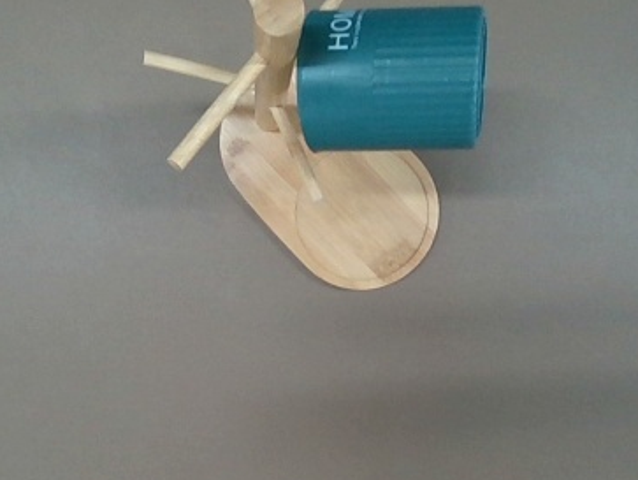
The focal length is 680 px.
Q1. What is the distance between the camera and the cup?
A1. roughly 37.0 centimeters

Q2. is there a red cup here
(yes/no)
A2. no

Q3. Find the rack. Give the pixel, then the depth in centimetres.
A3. (355, 227), 61.7 centimeters

